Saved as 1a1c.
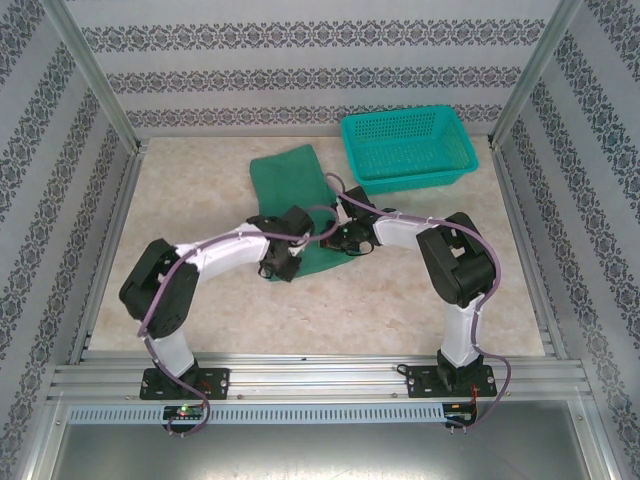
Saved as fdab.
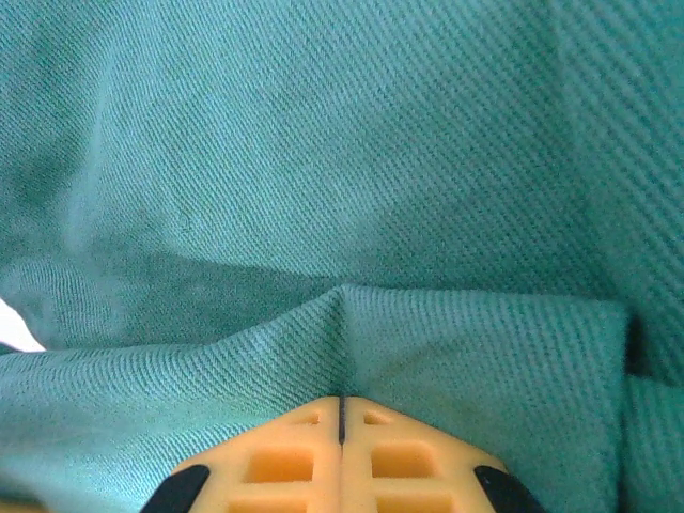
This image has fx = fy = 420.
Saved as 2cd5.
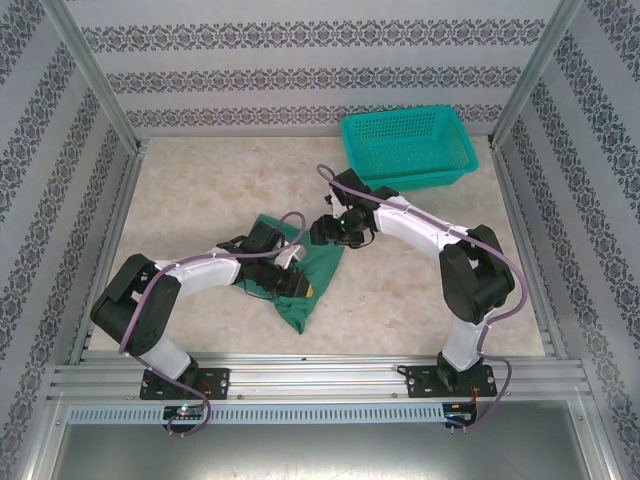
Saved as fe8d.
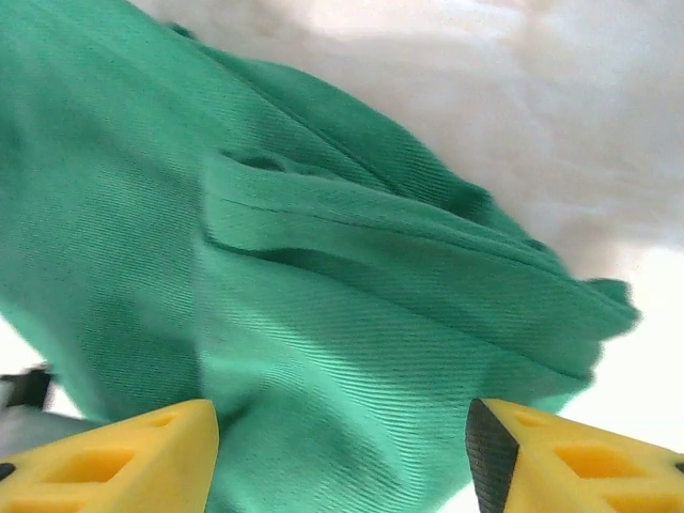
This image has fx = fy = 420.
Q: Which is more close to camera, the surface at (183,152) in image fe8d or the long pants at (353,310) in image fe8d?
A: Looks like the long pants at (353,310) in image fe8d.
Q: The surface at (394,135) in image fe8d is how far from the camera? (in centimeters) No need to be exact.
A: It's about 15cm away.
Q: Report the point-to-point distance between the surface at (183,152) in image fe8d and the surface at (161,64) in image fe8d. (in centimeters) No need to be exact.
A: They're about 4cm apart.
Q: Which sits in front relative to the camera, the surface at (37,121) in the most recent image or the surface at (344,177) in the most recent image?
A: Looks like the surface at (344,177) in the most recent image.
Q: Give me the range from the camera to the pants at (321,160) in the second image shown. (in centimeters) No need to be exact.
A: Close to 9cm.
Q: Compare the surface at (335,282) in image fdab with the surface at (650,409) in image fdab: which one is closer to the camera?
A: The surface at (650,409) in image fdab is nearer.
